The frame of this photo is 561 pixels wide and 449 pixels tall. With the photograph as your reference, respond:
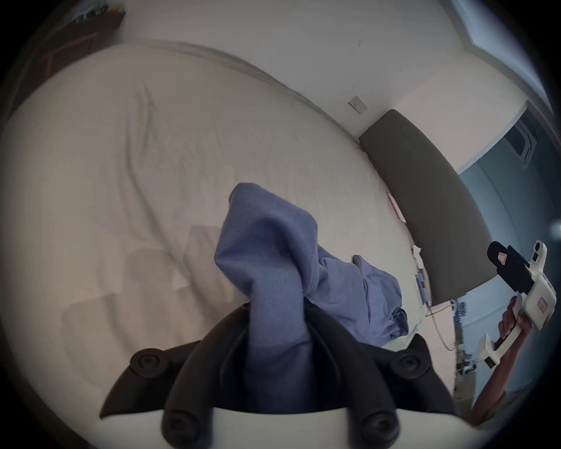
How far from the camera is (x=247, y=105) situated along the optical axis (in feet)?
1.293

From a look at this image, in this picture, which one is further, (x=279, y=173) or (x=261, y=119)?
(x=261, y=119)

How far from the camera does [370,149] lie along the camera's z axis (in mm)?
1215

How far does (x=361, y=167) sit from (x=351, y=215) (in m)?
0.552

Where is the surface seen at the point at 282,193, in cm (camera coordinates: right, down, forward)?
(0.4, -5.6, 29.0)

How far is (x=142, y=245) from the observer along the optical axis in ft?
0.419

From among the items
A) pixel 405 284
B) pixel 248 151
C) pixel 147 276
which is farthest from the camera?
pixel 405 284

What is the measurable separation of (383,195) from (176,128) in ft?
3.218

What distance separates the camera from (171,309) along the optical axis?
0.394ft

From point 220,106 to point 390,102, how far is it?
155.0 centimetres

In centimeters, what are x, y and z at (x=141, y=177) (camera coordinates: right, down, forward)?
(-17.0, -5.8, 15.1)

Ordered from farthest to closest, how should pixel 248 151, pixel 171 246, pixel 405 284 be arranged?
1. pixel 405 284
2. pixel 248 151
3. pixel 171 246

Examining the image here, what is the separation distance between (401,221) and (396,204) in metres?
0.150

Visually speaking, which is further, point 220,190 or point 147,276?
point 220,190

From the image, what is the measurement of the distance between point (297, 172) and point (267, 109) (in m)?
0.299

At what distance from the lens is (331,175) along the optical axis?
467 millimetres

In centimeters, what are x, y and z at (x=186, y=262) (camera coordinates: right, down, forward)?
(-9.6, 3.8, 15.0)

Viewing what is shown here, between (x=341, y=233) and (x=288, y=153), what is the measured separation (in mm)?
227

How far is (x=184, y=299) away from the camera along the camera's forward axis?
132 mm

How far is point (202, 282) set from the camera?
150mm

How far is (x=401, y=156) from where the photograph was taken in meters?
0.970

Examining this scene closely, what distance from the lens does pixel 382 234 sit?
0.512 meters

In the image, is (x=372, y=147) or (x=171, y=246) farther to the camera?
(x=372, y=147)
